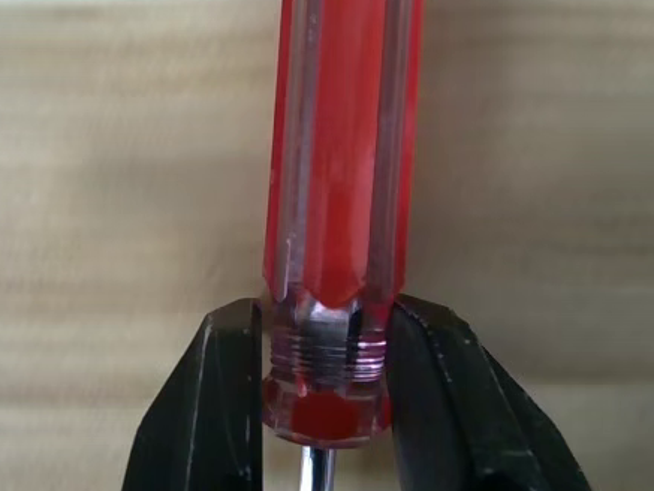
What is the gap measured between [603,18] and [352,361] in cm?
8.0

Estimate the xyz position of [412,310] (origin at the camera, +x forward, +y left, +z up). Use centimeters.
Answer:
(9.1, -1.3, -1.0)

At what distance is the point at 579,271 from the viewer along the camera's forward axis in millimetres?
111

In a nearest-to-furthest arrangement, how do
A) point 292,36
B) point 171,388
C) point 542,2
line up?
point 171,388 < point 292,36 < point 542,2

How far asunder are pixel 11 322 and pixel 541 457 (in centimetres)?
10.0

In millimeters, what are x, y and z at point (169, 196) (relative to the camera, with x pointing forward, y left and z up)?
(116, 32, 10)

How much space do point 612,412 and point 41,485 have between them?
110mm

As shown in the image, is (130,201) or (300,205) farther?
(130,201)

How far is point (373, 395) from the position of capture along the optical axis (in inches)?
3.71

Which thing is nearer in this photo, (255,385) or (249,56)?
(255,385)

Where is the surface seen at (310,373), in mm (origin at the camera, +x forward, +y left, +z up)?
(93, 3, -20)

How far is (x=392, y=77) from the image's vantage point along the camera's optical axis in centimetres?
9.2

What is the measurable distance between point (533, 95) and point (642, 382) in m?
0.056

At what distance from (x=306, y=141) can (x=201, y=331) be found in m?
0.033

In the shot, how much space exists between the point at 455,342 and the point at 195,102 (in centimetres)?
7.1

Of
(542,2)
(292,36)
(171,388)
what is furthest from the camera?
(542,2)

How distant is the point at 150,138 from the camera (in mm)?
117

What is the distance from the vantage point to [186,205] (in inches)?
4.58

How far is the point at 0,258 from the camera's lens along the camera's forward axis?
116 millimetres

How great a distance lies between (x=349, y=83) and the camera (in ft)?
0.298

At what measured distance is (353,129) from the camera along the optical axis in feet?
0.298

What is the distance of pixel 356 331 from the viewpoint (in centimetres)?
9.3

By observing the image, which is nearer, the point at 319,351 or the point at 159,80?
the point at 319,351
